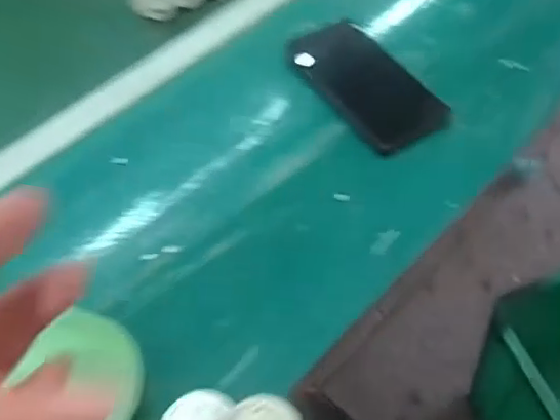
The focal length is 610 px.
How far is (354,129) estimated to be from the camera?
1.719 ft

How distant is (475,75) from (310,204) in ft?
0.693

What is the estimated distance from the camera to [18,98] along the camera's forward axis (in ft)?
2.727

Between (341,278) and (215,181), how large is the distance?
0.145 m

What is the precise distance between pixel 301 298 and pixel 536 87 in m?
0.300

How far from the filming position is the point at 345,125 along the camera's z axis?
0.530 metres

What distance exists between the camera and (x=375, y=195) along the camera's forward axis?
0.478 meters

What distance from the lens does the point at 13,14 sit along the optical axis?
0.796 metres

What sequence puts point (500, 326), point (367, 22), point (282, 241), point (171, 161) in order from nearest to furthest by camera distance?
point (282, 241)
point (171, 161)
point (367, 22)
point (500, 326)

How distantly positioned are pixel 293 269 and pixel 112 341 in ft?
0.447

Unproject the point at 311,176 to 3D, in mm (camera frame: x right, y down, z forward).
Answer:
(28, -27, 503)

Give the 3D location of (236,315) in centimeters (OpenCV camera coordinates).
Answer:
(-2.8, 7.5, 42.7)

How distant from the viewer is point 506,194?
1301 millimetres

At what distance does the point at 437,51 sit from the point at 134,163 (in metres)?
0.300

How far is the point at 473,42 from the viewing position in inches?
23.29

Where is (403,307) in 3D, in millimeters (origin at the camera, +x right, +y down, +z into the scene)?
(259, 202, 1221)

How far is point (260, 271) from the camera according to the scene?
448 millimetres

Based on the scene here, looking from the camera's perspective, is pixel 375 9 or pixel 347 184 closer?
pixel 347 184

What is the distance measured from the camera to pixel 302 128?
539 millimetres

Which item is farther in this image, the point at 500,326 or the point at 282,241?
the point at 500,326

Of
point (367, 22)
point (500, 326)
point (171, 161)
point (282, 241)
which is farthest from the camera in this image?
point (500, 326)

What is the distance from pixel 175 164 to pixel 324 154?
0.419 feet
